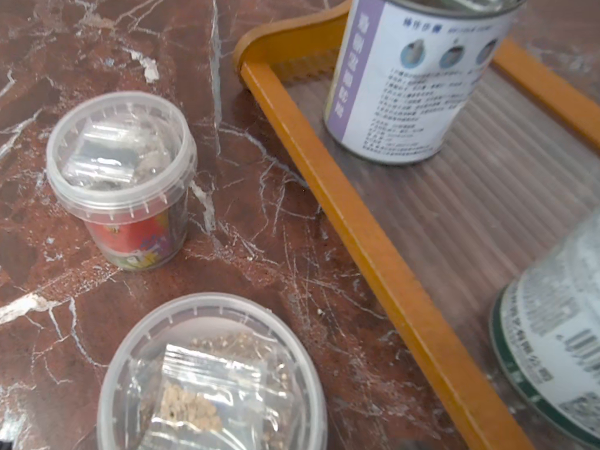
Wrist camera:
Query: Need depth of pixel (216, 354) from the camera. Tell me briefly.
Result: Measured from the camera, pixel (216, 354) is 5.0 inches away.
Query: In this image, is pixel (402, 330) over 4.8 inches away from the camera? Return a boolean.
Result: true
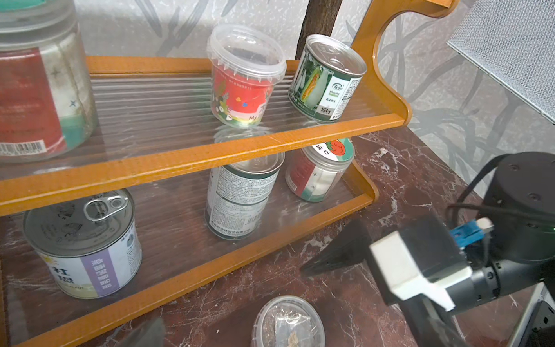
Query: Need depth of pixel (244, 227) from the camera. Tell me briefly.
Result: Measured from the camera, pixel (244, 227) is 12.7 inches away.
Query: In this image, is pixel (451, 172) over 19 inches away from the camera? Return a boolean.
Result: true
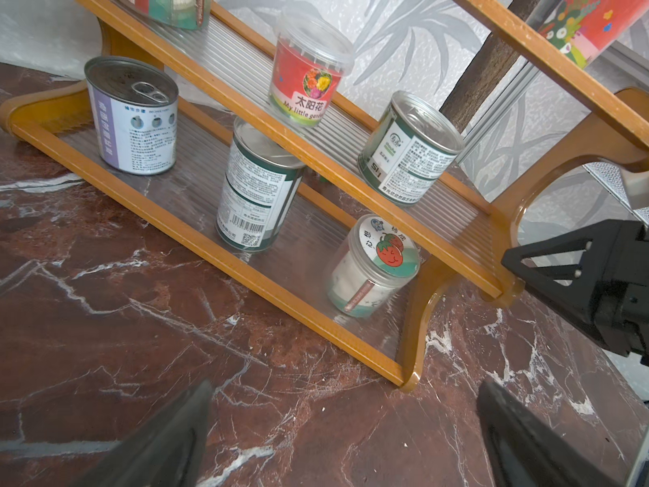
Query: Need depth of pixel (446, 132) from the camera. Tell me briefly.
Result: Measured from the camera, pixel (446, 132) is 9.1 inches away.
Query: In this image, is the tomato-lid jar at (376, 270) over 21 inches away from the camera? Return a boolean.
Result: false
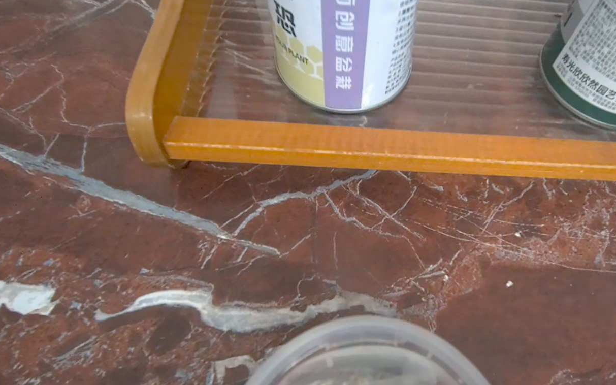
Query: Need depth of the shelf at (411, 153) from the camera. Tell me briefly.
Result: Measured from the camera, the shelf at (411, 153) is 6.0 inches away.
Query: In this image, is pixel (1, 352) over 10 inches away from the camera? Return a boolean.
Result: false
